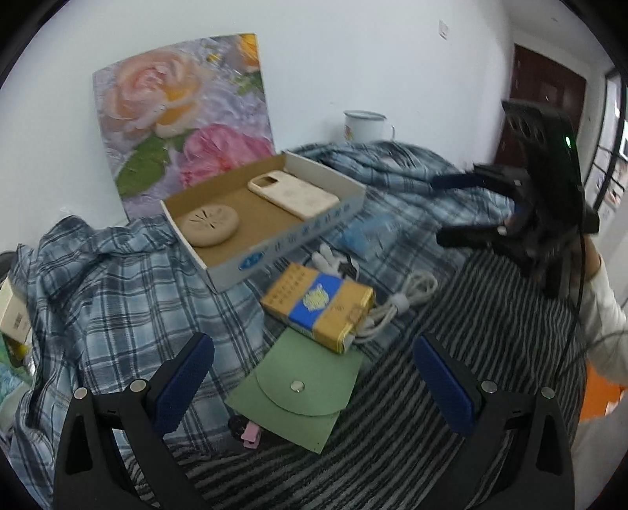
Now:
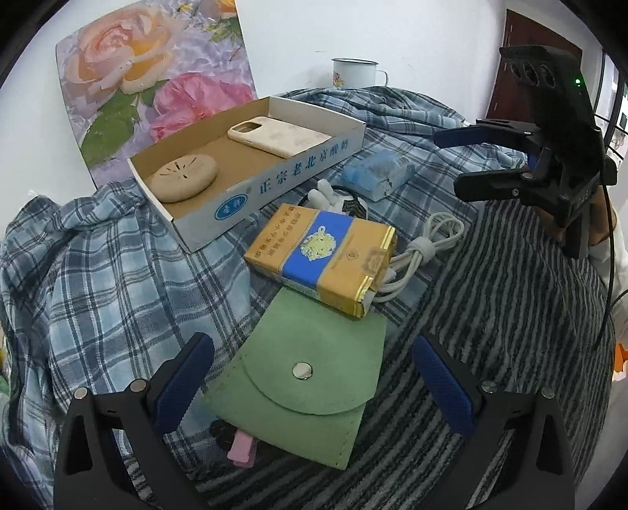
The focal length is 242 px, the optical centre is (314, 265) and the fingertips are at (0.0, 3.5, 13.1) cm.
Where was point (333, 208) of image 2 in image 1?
[330, 268]
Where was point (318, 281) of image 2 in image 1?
[313, 325]
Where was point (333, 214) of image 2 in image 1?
[328, 275]
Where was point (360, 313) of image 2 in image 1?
[341, 350]
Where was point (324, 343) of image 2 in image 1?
[314, 369]
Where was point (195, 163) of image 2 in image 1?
[220, 214]
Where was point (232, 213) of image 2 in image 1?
[252, 265]
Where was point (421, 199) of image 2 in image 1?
[407, 258]
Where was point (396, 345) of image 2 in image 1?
[368, 375]
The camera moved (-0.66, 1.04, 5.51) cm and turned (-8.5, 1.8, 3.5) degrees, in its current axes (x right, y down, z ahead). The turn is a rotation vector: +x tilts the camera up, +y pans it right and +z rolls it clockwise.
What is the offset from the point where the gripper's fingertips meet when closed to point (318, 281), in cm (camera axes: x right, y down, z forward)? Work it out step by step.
Match in image 1: (313, 325)
Lens distortion: small
Corrected for the turn = (313, 325) rotated by (8.5, -1.8, -3.5) degrees = (308, 288)
Parallax in x = 308 - 318 = -10 px
Pixels from centre = 308 - 314 = -6 px
Depth = (focal length * move right - pixels from centre * move ahead) / parallax = (242 * (-0.66) - (-6) * 5.51) / (-10) = (-159.72 - (-33.06)) / (-10) = -126.66 / (-10) = 12.7 cm
Right of the camera = (x - centre x) * depth / focal length = (318 - 314) * 12.7 / 242 = 0.2 cm
Down from the camera = (y - centre y) * depth / focal length = (281 - 265) * 12.7 / 242 = 0.8 cm
Offset = (right, down, depth) - fingertips = (0.2, 0.8, 12.7) - (0.0, 3.5, 13.1) = (0.2, -2.7, -0.4) cm
Between the fingers? no
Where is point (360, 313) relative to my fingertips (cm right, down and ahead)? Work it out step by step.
Match in image 1: (341, 350)
Lens distortion: small
Corrected for the turn = (341, 350) rotated by (8.5, -1.8, -3.5) degrees = (336, 310)
Parallax in x = 336 - 360 = -24 px
Pixels from centre = 336 - 314 = 22 px
Depth = (focal length * move right - pixels from centre * move ahead) / parallax = (242 * (-0.66) - 22 * 5.51) / (-24) = (-159.72 - 121.22) / (-24) = -280.94 / (-24) = 11.7 cm
Right of the camera = (x - centre x) * depth / focal length = (360 - 314) * 11.7 / 242 = 2.2 cm
Down from the camera = (y - centre y) * depth / focal length = (313 - 265) * 11.7 / 242 = 2.3 cm
Offset = (right, down, depth) - fingertips = (2.2, 2.3, 11.7) - (0.0, 3.5, 13.1) = (2.2, -1.2, -1.4) cm
Between the fingers? maybe
